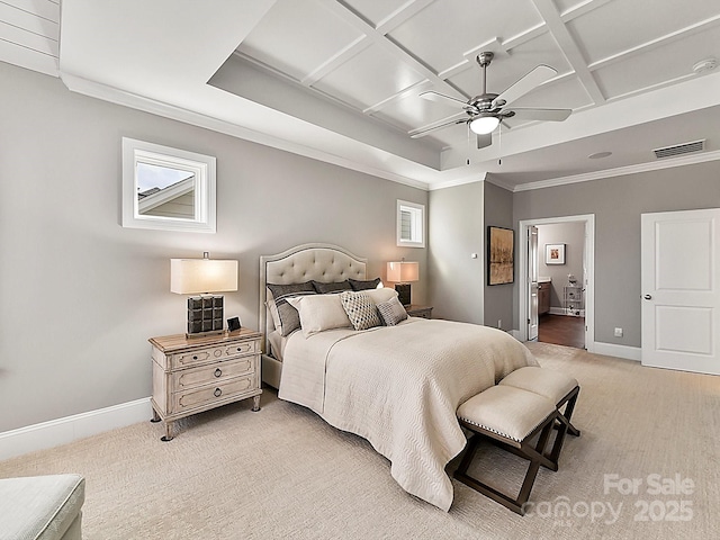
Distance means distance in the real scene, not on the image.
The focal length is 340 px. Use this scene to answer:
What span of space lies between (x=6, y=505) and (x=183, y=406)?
1.60m

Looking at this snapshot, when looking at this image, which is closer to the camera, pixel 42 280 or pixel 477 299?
pixel 42 280

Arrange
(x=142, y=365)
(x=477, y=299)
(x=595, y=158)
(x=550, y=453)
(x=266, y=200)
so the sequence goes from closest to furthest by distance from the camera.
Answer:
(x=550, y=453) < (x=142, y=365) < (x=266, y=200) < (x=595, y=158) < (x=477, y=299)

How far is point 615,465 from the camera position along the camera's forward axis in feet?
7.54

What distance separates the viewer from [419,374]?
2178mm

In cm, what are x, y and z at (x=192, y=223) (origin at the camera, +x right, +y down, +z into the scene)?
(-155, -43, 320)

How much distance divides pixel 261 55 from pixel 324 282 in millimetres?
2380

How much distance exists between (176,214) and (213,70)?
1355 mm

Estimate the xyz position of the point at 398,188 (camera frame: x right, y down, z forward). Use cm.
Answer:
(61, -128, 539)

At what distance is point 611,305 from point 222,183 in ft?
18.3

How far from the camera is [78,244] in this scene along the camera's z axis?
8.66 ft

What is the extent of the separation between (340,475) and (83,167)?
2945 mm

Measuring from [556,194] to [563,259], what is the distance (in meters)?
4.03

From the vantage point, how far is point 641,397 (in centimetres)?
346

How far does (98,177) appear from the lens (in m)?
2.73

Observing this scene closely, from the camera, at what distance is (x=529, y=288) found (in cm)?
609

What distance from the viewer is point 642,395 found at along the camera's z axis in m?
3.52

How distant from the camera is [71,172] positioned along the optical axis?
261cm

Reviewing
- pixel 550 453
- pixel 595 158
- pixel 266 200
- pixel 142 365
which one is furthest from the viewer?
pixel 595 158

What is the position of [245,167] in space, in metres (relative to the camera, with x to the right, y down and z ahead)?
(-1.20, -1.08, 3.61)

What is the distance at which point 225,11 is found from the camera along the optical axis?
6.35 feet

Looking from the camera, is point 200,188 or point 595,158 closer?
point 200,188
